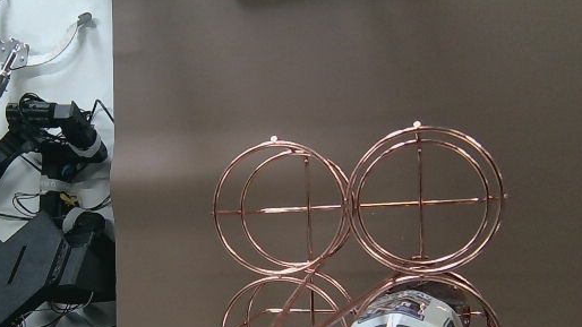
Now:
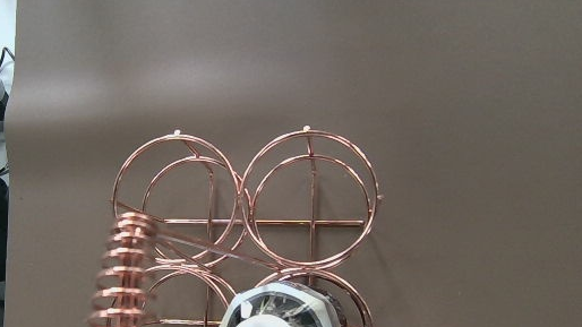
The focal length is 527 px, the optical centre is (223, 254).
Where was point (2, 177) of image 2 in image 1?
[100, 211]
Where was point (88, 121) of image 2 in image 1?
[179, 182]
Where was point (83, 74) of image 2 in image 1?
[173, 140]
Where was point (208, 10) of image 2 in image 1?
[280, 85]
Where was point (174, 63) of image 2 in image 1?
[251, 133]
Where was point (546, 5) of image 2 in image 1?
out of view
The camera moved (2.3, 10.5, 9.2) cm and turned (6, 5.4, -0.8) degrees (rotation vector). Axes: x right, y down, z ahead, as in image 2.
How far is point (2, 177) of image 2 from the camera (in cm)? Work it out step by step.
Same point in image 1: (100, 211)
Lens distortion: small
With the camera's turn undone = (100, 211) rotated by (-6, -5.4, 0.8) degrees = (47, 264)
Disparity in y = 264 - 177 = 87 px
Pixels from centre = 264 - 254 = 10 px
Depth = (focal length * move down - pixels from centre * move ahead) / disparity = (527 * 10.5 - 10 * 9.2) / 87 = (5533.5 - 92) / 87 = 5441.5 / 87 = 62.5 cm
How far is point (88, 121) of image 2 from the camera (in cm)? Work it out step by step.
Same point in image 1: (179, 182)
Lens distortion: small
With the camera's turn undone = (179, 182) rotated by (-6, -5.4, 0.8) degrees = (130, 236)
Disparity in y = 236 - 121 = 115 px
Pixels from centre = 236 - 254 = -18 px
Depth = (focal length * move down - pixels from centre * move ahead) / disparity = (527 * 10.5 - (-18) * 9.2) / 115 = (5533.5 - (-165.6)) / 115 = 5699.1 / 115 = 49.6 cm
